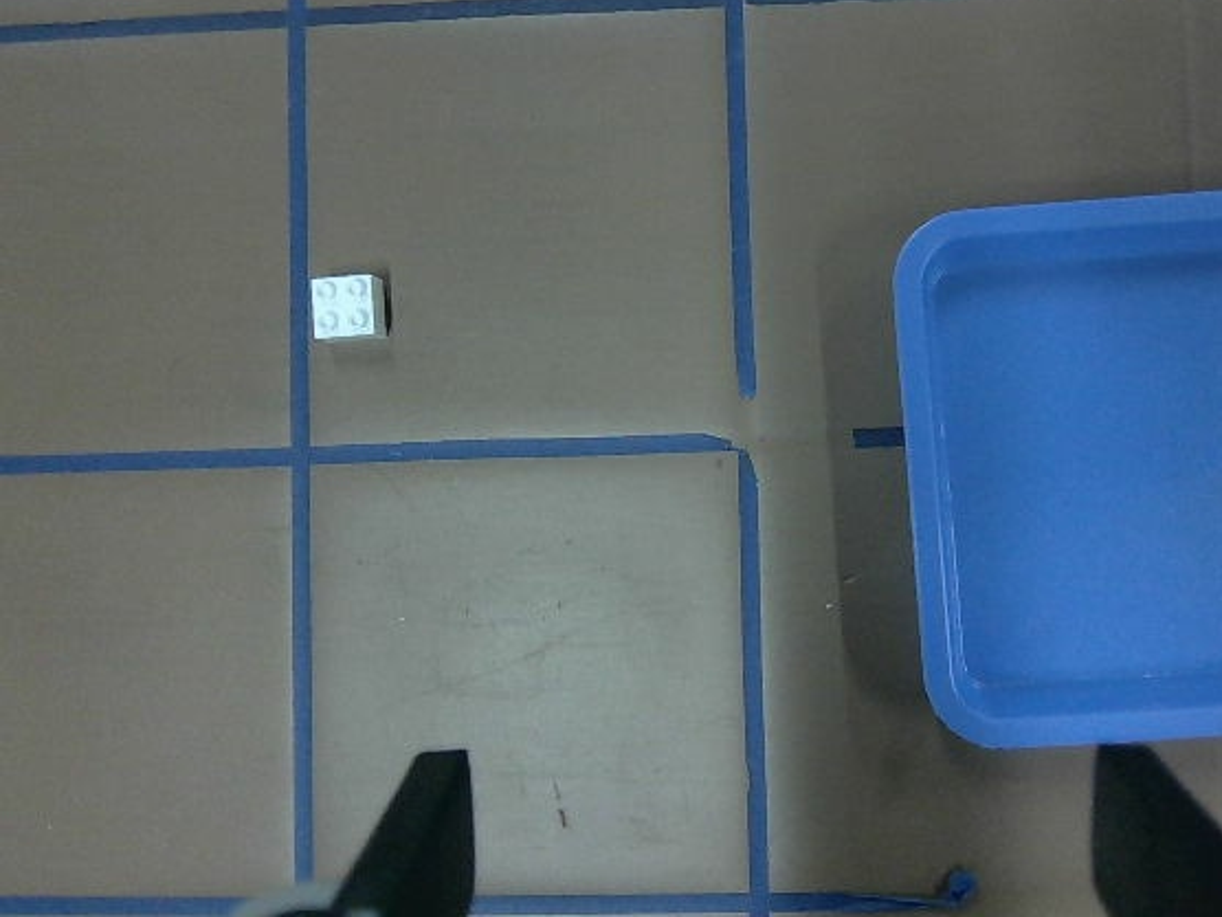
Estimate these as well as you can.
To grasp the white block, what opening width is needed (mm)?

~38 millimeters.

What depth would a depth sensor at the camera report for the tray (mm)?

~530 millimeters.

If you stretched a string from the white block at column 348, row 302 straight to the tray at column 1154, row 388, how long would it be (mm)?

~427 millimeters.

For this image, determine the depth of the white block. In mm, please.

~545 millimeters.

